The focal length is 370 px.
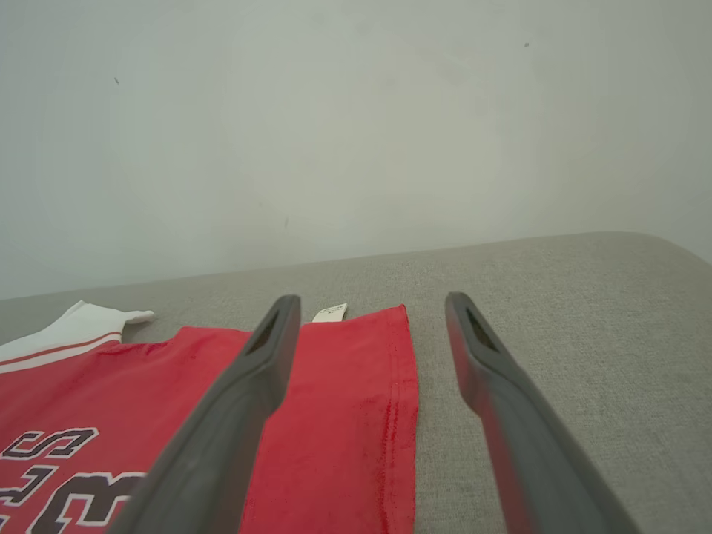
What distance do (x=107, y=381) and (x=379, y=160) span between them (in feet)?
1.378

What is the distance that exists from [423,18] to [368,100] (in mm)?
122

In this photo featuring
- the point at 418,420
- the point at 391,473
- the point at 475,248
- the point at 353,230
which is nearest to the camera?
the point at 391,473

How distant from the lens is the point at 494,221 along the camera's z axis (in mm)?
567

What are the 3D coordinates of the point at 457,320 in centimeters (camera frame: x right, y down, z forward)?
(2.7, 1.4, 9.5)

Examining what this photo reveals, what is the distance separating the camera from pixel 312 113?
0.522m

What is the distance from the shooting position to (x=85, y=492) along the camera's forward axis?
0.726 feet

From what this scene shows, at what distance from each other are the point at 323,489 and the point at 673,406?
0.211 metres

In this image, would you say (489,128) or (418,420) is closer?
(418,420)

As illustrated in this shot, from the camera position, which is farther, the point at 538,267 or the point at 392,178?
the point at 392,178

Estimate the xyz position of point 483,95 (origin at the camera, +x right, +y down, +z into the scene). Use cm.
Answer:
(17.6, -23.6, 48.2)

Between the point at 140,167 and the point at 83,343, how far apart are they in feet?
1.160

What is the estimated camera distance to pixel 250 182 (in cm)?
58.4

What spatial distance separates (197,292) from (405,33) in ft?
1.353

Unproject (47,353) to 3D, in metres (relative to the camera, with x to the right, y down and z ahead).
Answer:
(-0.272, 0.076, 0.332)

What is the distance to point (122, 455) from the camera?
240 millimetres

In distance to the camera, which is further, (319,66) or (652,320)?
(319,66)

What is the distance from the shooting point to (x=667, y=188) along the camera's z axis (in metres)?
0.508

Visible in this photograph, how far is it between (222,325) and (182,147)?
35.3 centimetres

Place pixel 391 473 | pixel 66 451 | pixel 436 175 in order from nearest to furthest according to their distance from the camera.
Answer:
pixel 391 473, pixel 66 451, pixel 436 175

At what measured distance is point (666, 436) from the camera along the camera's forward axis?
0.185 meters

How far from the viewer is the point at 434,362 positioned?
260 millimetres

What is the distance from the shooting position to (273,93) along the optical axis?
51.6 centimetres
